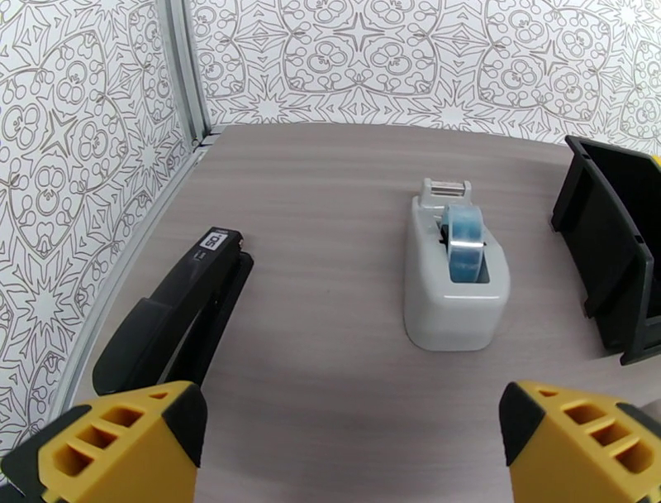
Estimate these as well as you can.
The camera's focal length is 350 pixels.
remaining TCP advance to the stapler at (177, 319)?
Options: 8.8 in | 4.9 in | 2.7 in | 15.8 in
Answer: 2.7 in
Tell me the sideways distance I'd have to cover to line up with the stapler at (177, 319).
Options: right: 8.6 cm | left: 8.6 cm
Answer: left: 8.6 cm
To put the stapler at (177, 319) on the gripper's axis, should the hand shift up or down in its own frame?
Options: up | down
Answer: down
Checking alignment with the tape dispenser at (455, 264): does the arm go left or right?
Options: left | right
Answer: right
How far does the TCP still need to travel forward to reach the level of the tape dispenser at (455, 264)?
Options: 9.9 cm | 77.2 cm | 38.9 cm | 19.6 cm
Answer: 9.9 cm
